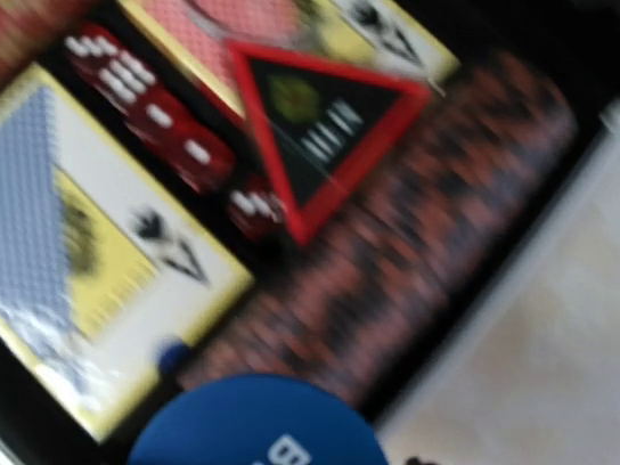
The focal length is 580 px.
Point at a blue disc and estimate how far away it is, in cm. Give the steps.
Pixel: (249, 419)
Edge pixels: (153, 419), (362, 419)
Size in pixels = 362 - 153 = 209 px
True size ≈ 3.6 cm
Depth = focal length * true size / size in pixels = 580 * 3.6 / 209 = 10.0 cm
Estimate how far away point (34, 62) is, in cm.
17.6
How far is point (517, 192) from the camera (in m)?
0.159
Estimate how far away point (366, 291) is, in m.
0.148
